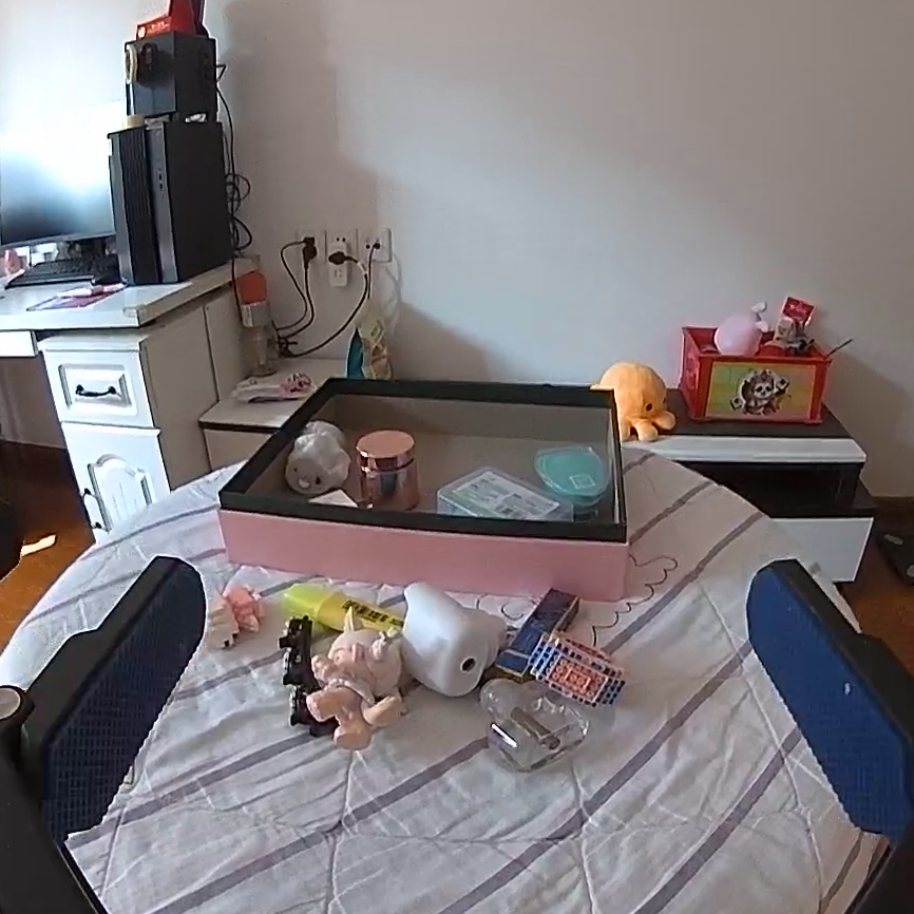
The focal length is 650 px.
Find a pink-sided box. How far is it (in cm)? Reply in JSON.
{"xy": [462, 426], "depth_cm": 63.7}
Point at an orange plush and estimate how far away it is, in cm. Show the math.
Location: (639, 388)
Opposite edges: (617, 363), (657, 437)
Size in the image = sqrt((657 - 617)^2 + (437 - 363)^2) = 84 px
Real size ≈ 17.9 cm
Depth = focal length * real size / size in the image = 650 * 17.9 / 84 = 138.5 cm
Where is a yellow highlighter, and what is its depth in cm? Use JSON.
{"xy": [322, 604], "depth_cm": 38.4}
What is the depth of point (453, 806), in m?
0.259
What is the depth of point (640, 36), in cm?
136.1
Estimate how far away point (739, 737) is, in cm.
28.3
